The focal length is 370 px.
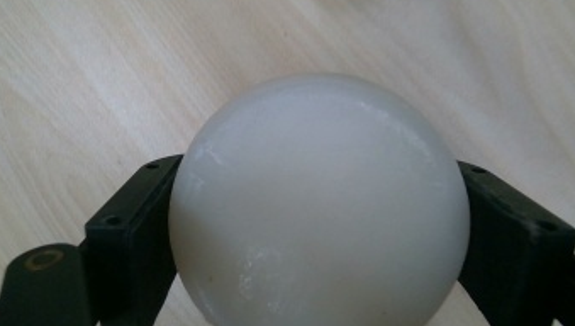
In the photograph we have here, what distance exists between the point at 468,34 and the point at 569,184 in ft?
0.24

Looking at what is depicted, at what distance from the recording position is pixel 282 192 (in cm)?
7.4

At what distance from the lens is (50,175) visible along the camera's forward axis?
166 millimetres

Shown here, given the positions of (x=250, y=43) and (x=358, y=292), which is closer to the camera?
(x=358, y=292)

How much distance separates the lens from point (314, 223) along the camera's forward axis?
2.92 inches

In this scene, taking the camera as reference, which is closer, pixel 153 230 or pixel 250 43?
pixel 153 230

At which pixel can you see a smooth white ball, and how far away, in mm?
[319,216], 74 mm

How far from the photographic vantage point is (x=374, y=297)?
0.249 feet

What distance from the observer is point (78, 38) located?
0.16 meters

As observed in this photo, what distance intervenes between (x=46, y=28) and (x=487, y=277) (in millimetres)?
193

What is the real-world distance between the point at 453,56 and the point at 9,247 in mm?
218

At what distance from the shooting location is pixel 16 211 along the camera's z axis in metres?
0.17

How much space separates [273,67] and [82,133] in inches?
3.63

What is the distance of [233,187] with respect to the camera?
0.07m

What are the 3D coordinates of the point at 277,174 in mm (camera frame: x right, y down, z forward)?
(-2, 2, 73)

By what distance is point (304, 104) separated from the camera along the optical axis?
0.07m

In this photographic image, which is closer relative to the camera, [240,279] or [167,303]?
[240,279]

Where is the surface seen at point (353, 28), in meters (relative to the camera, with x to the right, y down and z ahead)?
(0.028, -0.058, 0.156)
